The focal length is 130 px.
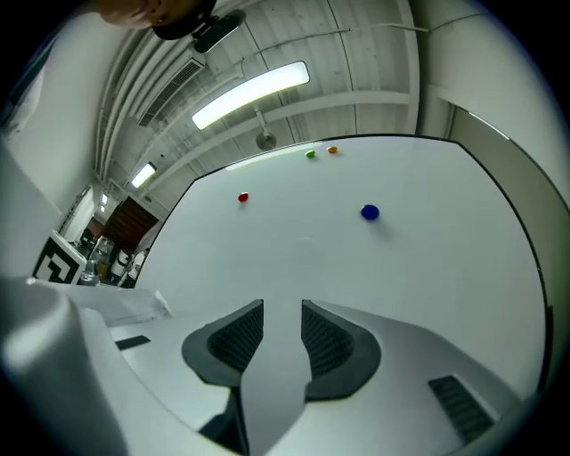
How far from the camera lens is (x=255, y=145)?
56.72 inches

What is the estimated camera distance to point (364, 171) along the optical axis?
262 millimetres

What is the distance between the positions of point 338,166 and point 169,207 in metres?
3.791

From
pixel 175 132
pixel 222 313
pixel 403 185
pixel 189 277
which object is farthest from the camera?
pixel 175 132

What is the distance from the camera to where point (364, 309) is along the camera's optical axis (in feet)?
0.439

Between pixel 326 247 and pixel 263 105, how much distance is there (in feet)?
5.315

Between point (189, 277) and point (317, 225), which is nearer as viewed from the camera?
point (317, 225)

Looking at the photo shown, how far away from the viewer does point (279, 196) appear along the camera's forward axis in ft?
0.987

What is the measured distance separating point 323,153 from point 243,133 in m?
1.440

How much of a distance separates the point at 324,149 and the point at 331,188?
0.193m

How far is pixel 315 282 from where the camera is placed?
0.568 ft

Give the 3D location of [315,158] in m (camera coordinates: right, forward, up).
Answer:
(0.088, 0.350, 0.203)

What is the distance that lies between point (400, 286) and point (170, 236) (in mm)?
611

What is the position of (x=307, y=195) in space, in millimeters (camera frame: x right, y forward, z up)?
(48, 273, 71)

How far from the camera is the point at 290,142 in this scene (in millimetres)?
1441

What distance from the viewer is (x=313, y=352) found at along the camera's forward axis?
0.259 ft

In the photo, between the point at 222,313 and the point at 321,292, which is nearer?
the point at 321,292

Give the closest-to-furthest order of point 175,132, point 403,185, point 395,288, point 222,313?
point 395,288 < point 222,313 < point 403,185 < point 175,132

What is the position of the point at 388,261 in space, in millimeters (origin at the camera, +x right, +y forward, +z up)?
(141, 154, -43)

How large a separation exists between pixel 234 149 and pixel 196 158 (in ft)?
2.138

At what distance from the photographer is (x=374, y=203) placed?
0.689 ft

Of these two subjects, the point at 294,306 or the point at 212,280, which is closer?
the point at 294,306

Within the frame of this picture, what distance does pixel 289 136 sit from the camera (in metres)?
1.380
